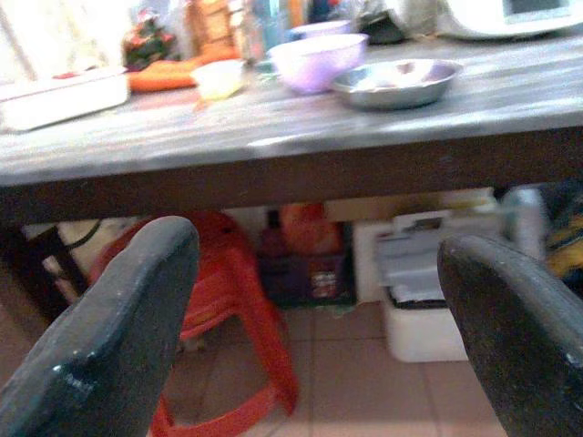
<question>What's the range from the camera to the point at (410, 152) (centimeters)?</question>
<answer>The depth is 39.5 centimeters.</answer>
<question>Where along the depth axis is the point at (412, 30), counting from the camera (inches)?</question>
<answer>Depth: 35.0 inches.</answer>
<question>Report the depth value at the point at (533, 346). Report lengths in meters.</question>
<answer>Looks like 0.066 meters.</answer>
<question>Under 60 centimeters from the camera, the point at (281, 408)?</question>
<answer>No</answer>
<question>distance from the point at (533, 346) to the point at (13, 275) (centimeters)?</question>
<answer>About 71.9 centimeters apart.</answer>
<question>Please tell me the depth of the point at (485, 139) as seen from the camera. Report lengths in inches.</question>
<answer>It's roughly 15.0 inches from the lens.</answer>
